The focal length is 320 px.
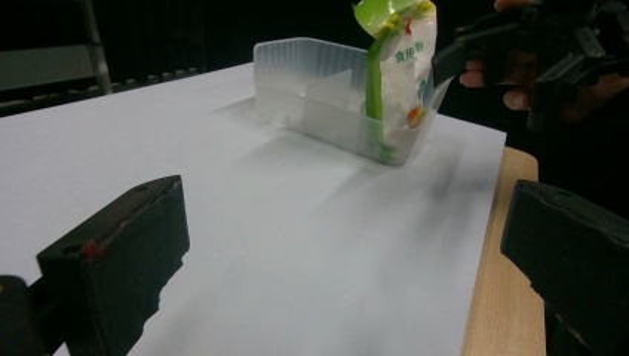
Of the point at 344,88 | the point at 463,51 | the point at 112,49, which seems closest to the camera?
the point at 463,51

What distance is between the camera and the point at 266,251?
239mm

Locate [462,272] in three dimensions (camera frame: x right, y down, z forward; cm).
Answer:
(11.4, 7.2, 24.4)

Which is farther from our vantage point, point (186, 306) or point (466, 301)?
point (466, 301)

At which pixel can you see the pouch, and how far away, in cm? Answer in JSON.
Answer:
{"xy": [396, 63], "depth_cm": 33.4}

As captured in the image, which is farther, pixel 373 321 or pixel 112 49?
pixel 112 49

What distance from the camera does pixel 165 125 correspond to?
1.287 feet

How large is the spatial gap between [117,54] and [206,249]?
7.979 ft

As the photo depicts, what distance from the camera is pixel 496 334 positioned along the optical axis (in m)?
0.213

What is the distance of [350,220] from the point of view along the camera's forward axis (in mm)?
282

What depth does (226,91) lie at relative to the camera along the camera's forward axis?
0.520 meters

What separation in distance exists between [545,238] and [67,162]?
36.8 centimetres

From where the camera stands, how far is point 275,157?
1.171 feet

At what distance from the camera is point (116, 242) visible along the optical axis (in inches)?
2.38

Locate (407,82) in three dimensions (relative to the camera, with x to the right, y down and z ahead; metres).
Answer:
(0.103, -0.104, 0.350)

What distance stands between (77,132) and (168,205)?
355 millimetres

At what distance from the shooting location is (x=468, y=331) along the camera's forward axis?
0.211 metres

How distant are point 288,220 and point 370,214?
75 millimetres
